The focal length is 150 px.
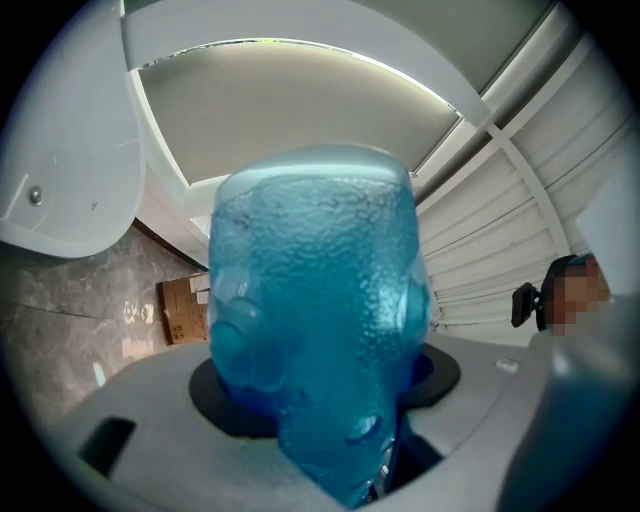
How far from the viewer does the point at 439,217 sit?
1.592m

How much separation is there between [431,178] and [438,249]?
0.932m

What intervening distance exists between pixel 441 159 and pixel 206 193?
2.023 metres

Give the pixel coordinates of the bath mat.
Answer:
[320,321]

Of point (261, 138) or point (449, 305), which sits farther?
point (449, 305)

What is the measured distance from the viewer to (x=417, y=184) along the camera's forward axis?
1422mm

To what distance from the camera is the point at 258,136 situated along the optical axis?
0.704 meters

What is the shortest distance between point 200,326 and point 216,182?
99.0cm

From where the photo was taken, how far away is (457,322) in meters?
1.502

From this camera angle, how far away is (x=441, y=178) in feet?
4.193

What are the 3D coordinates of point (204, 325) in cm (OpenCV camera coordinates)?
(-80.4, 46.9, 79.2)

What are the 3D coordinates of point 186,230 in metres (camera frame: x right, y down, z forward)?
(-1.044, -0.186, 0.892)

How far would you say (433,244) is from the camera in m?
1.777

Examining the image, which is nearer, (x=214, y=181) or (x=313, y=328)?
(x=313, y=328)

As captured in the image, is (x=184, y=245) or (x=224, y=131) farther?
(x=184, y=245)

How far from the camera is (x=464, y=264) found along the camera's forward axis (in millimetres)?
1422

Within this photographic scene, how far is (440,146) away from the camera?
1027 millimetres

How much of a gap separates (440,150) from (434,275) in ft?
5.164
